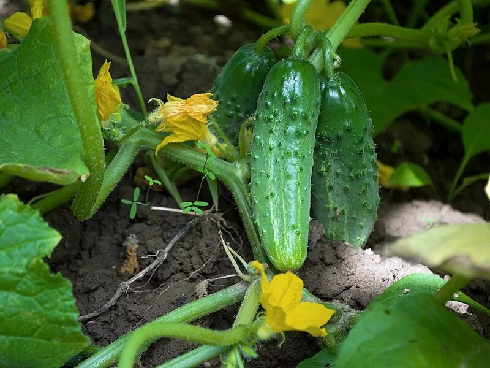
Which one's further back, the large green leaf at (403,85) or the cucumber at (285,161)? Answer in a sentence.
Between the cucumber at (285,161) and the large green leaf at (403,85), the one that lies farther from the camera is the large green leaf.
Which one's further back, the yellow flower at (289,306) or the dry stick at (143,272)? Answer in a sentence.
Between the dry stick at (143,272) and the yellow flower at (289,306), the one that lies farther from the camera is the dry stick.
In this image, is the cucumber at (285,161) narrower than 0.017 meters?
nope
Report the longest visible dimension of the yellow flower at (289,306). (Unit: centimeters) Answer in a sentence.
In the real world, the longest dimension of the yellow flower at (289,306) is about 4 centimeters.
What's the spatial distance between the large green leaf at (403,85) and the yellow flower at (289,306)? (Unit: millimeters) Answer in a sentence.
As the crow flies, the large green leaf at (403,85) to the yellow flower at (289,306) is 257 millimeters.
